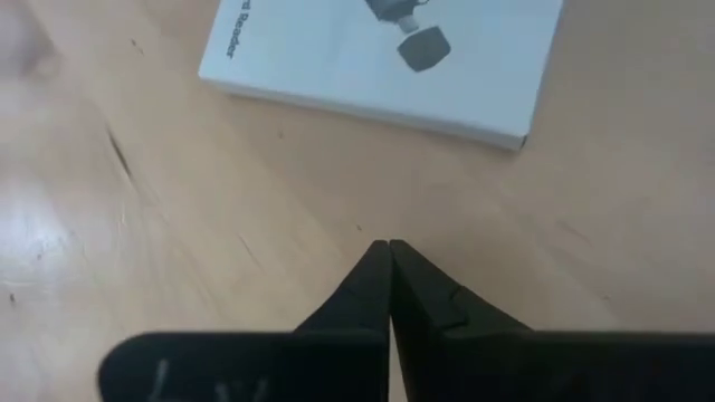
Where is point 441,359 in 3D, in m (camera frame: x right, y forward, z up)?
(0.015, 0.063, -0.027)

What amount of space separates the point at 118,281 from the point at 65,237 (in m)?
0.040

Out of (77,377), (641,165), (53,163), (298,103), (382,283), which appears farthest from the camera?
(53,163)

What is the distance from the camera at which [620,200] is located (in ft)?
0.321

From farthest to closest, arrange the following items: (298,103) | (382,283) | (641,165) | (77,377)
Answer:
(77,377) → (298,103) → (641,165) → (382,283)

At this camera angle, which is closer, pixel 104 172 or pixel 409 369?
pixel 409 369

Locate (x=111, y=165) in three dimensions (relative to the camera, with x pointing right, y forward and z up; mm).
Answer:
(-109, 160, 16)

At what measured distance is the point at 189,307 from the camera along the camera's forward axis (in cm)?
13.7

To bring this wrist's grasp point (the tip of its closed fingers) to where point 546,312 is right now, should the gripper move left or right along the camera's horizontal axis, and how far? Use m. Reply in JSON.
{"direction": "right", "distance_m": 0.042}

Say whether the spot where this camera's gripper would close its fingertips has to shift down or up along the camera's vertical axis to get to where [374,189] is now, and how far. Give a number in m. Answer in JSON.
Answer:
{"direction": "up", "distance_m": 0.022}

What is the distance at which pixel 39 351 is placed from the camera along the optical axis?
6.26 inches

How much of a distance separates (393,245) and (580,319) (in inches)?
2.11

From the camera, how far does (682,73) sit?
0.320 feet

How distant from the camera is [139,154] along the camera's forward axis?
0.156m

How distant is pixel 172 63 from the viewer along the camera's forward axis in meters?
0.157

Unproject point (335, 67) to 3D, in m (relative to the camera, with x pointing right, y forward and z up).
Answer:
(-0.006, 0.116, 0.043)

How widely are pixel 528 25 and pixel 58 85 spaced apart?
0.694 ft

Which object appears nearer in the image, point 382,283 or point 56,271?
point 382,283

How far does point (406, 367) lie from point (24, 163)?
0.685 ft

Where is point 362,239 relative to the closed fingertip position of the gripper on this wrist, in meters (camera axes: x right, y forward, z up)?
(-0.008, 0.010, 0.006)

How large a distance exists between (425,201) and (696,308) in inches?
2.85

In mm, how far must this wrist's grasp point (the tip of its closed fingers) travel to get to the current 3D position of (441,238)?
18

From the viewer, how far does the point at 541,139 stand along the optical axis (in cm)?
10.6

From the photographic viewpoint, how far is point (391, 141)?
0.397ft

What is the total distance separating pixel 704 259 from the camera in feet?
0.294

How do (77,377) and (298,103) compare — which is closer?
(298,103)

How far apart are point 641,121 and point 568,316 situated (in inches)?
2.27
